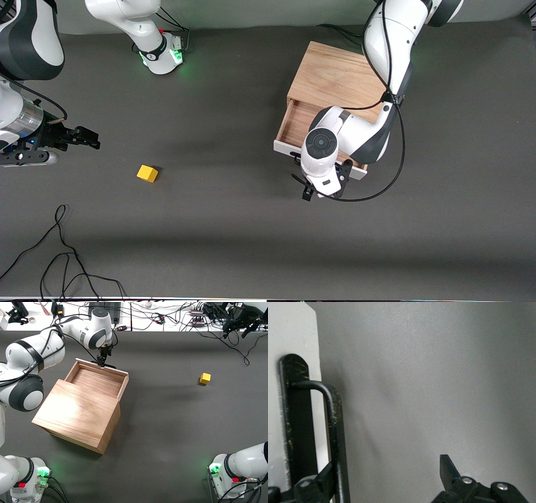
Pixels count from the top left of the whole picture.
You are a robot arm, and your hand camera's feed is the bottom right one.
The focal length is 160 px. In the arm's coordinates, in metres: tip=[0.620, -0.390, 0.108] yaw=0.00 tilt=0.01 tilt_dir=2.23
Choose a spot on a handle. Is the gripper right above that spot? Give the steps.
Handle: pixel (331, 427)
Where the gripper would land: (397, 435)
Error right in the picture ≈ -0.040 m
Error up in the picture ≈ 0.050 m
Picture right, in the arm's axes = (cos(yaw), sin(yaw)) = (cos(0.00), sin(0.00)) = (1.000, 0.000)
Picture up, in the arm's axes = (-sin(yaw), cos(yaw)) = (0.000, 1.000)
Move = error right * picture right + error up * picture up = -0.040 * (1.000, 0.000) + 0.050 * (0.000, 1.000) = (-0.040, 0.050) m
Goal = tip + move = (0.620, -0.390) + (-0.040, 0.050) = (0.580, -0.340) m
Distance to move = sqrt((-0.040)^2 + 0.050^2) = 0.064 m
Lined up (within 0.02 m)? 0.064 >= 0.02, so no
